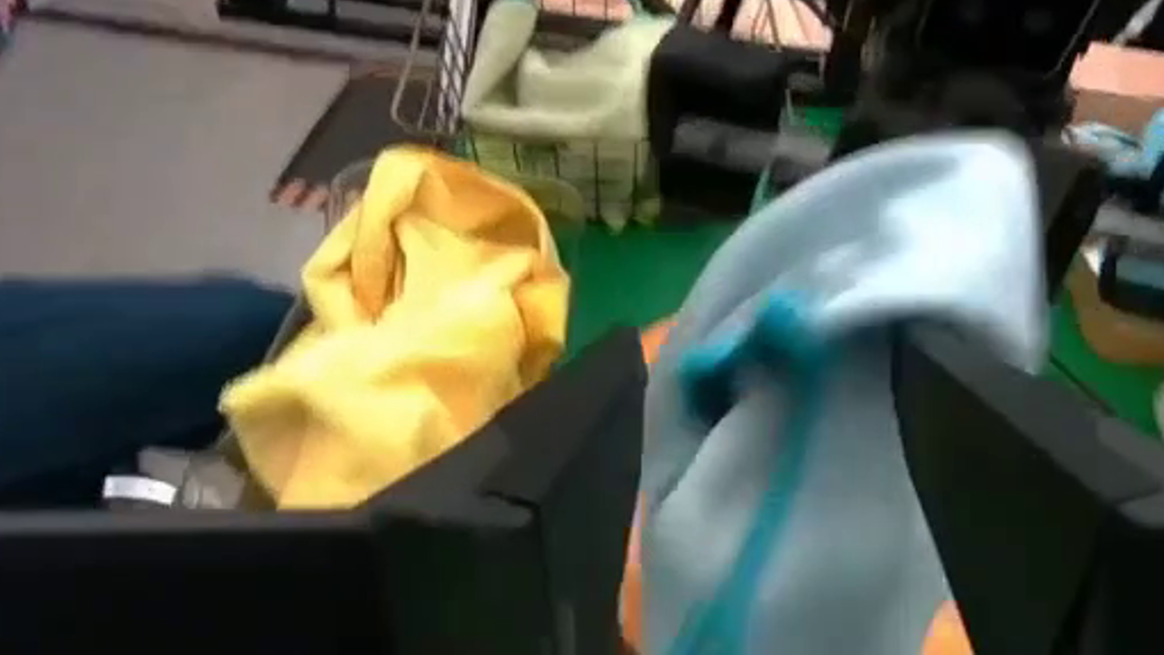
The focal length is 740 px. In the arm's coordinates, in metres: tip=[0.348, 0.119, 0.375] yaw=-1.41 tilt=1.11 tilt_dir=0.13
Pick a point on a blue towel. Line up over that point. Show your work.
Blue towel: pixel (790, 560)
Going straight down, the gripper lands at: (751, 432)
Error right in the picture: about 0.008 m
Error up in the picture: about -0.014 m
Picture right, in the arm's axes = (cos(yaw), sin(yaw)) = (cos(-1.41), sin(-1.41)) = (0.160, -0.987)
Picture up, in the arm's axes = (-sin(yaw), cos(yaw)) = (0.987, 0.160)
Move = error right * picture right + error up * picture up = 0.008 * (0.160, -0.987) + (-0.014) * (0.987, 0.160) = (-0.013, -0.010) m
Target = tip + move = (0.348, 0.119) + (-0.013, -0.010) = (0.335, 0.109) m
Distance to move = sqrt((-0.013)^2 + (-0.010)^2) = 0.016 m
Already lined up (within 0.02 m)? 0.016 < 0.02, so yes
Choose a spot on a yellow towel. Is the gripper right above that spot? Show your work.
Yellow towel: pixel (434, 279)
Going straight down, the gripper lands at: (751, 432)
Error right in the picture: about -0.146 m
Error up in the picture: about 0.212 m
Picture right, in the arm's axes = (cos(yaw), sin(yaw)) = (cos(-1.41), sin(-1.41)) = (0.160, -0.987)
Picture up, in the arm's axes = (-sin(yaw), cos(yaw)) = (0.987, 0.160)
Move = error right * picture right + error up * picture up = -0.146 * (0.160, -0.987) + 0.212 * (0.987, 0.160) = (0.186, 0.178) m
Target = tip + move = (0.348, 0.119) + (0.186, 0.178) = (0.534, 0.297) m
Distance to move = sqrt(0.186^2 + 0.178^2) = 0.257 m
Lined up (within 0.02 m)? 0.257 >= 0.02, so no
